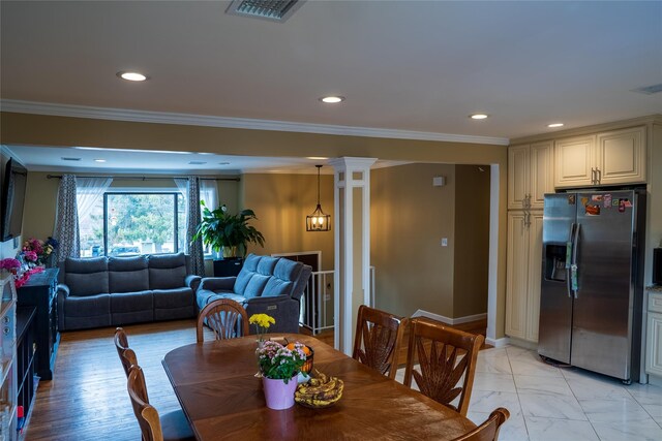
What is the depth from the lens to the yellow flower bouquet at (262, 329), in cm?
219.6
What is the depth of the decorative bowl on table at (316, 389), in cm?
192.1
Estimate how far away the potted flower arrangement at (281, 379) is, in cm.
188.7
